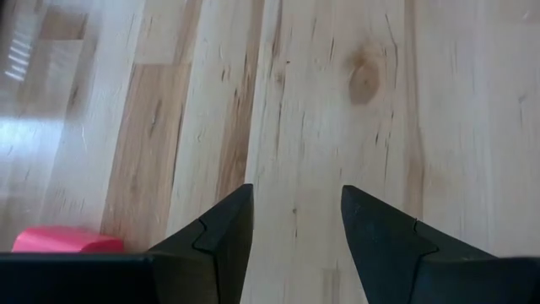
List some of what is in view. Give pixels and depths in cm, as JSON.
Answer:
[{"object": "red-pink block", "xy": [65, 241], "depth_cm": 13.9}]

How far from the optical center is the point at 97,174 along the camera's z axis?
0.577 feet

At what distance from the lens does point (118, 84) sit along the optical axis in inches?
7.33

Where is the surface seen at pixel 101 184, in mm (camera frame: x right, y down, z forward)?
(-109, 19, 174)

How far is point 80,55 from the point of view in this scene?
0.641ft

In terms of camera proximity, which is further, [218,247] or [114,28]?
[114,28]

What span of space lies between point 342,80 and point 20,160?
0.222 meters

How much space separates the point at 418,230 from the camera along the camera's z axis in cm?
6.8

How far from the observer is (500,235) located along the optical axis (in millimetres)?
137

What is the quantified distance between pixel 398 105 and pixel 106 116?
18.6 centimetres

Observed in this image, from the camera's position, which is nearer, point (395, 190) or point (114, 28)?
point (395, 190)

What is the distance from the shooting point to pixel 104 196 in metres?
0.172

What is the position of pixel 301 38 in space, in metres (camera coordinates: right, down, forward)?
(0.019, -0.073, 0.173)

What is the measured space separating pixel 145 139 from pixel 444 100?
0.595ft

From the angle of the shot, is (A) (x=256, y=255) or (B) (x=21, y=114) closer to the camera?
(A) (x=256, y=255)

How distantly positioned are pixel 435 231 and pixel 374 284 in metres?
0.024

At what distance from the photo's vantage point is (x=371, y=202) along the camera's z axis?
0.087 m

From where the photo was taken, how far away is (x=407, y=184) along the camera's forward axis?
0.148 metres
